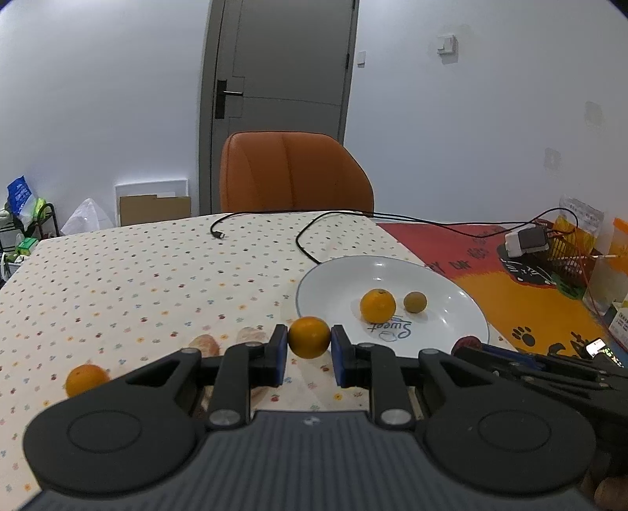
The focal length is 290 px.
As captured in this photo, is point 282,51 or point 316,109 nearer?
point 282,51

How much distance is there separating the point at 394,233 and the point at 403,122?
91.9 cm

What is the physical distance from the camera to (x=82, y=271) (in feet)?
1.096

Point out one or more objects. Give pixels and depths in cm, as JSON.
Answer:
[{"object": "smaller brownish-green fruit", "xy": [414, 302], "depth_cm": 32.5}, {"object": "white plate", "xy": [450, 314], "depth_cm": 31.5}, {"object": "table", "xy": [118, 282], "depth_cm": 32.6}]

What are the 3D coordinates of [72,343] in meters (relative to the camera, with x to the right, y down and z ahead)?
(-0.252, 0.086, 0.222)

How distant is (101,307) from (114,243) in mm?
183

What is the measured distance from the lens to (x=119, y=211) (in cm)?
143.8

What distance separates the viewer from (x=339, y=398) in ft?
0.742

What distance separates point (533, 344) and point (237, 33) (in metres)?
1.836

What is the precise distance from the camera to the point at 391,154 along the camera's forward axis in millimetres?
1352

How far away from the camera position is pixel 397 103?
4.028ft

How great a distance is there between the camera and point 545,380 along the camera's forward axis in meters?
0.104

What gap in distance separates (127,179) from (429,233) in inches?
64.41

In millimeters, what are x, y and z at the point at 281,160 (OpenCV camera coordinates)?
(-79, -266, 728)

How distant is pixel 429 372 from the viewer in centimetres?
8.1

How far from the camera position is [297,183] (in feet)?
2.543

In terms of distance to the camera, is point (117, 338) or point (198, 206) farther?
point (198, 206)

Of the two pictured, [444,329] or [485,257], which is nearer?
[444,329]
